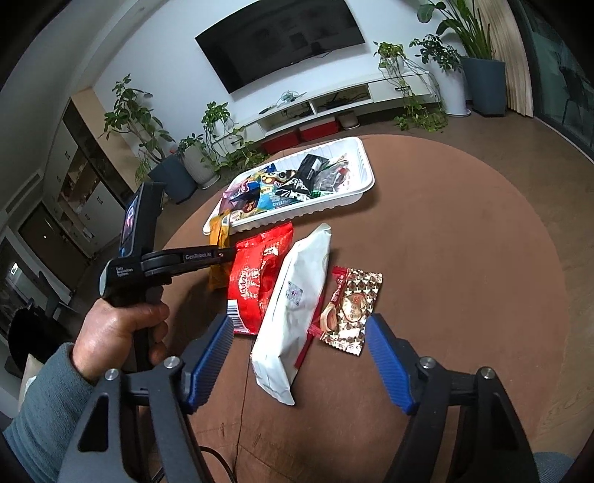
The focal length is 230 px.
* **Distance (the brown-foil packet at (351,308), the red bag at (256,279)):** 3.5 inches
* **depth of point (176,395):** 2.3 inches
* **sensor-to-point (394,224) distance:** 9.6 inches
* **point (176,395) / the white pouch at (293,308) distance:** 4.9 inches
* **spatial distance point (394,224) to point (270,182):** 7.8 inches
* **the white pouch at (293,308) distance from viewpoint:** 6.9 inches
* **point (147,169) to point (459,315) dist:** 118.5 inches
